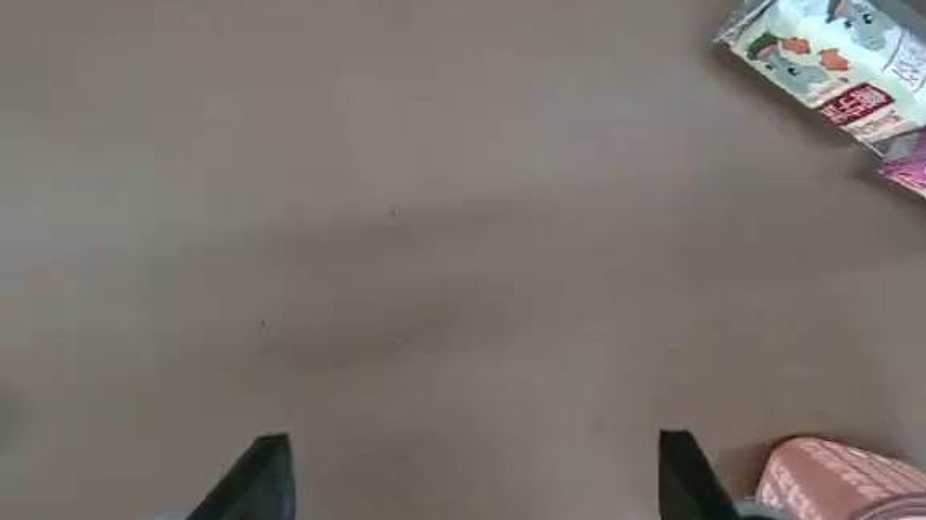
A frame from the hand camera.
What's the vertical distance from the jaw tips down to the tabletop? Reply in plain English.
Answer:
The drop is 40.8cm.
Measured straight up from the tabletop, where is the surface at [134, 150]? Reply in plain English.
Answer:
Its height is 0.0cm.
